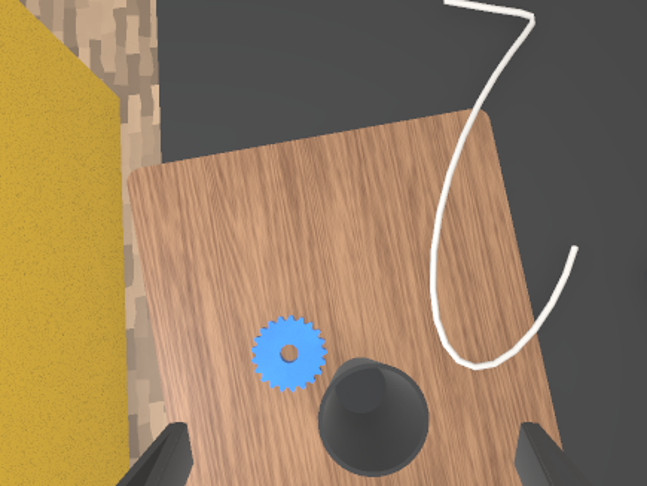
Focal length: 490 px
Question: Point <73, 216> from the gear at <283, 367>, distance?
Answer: 77.8 centimeters

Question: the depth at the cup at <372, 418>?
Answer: 37.2 centimeters

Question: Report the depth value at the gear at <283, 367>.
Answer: 38.3 centimeters

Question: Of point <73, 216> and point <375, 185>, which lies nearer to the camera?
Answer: Point <375, 185>

